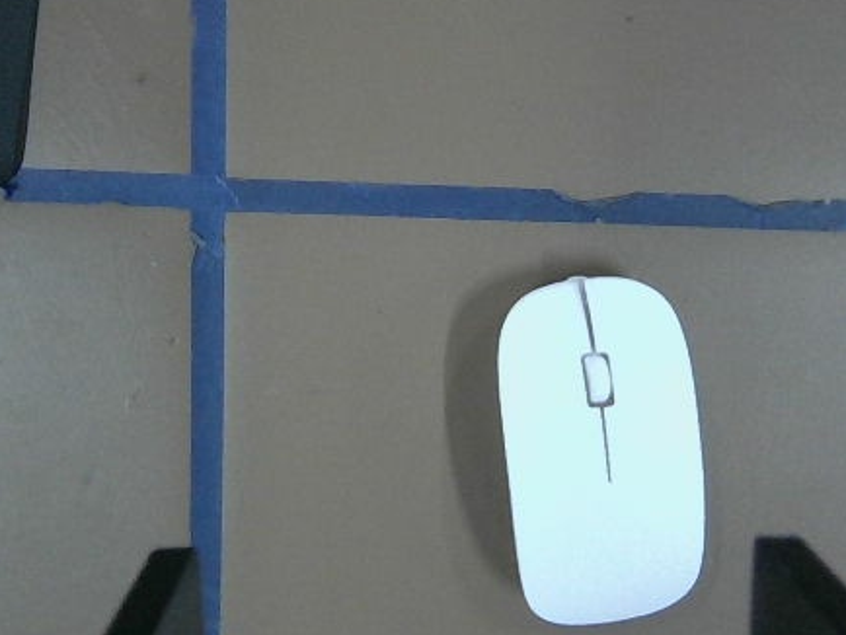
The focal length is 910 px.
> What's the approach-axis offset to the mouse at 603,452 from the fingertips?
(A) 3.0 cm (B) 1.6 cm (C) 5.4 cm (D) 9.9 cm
D
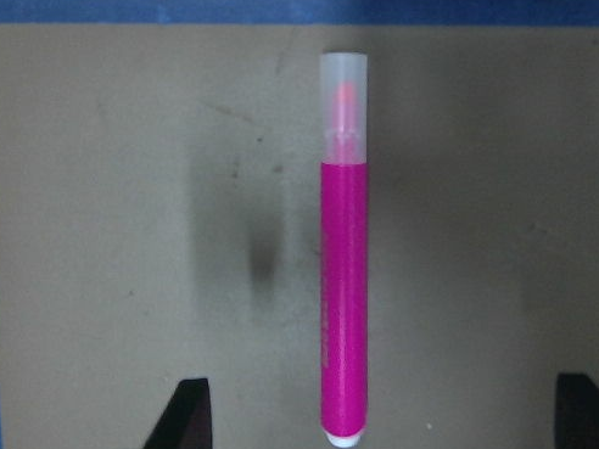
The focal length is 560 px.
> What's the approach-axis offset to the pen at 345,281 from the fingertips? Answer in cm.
2.2 cm
